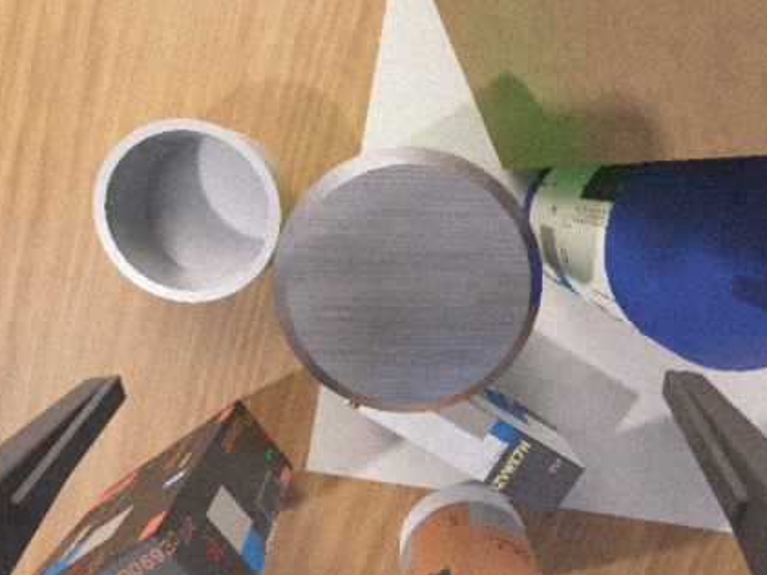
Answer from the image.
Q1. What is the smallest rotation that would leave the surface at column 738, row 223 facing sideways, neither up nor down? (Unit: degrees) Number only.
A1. 29

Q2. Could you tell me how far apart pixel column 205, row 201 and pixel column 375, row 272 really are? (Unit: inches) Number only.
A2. 5.5

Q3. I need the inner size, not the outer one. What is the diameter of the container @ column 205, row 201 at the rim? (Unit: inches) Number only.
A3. 2.3

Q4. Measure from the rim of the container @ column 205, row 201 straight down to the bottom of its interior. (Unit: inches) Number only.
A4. 1.4

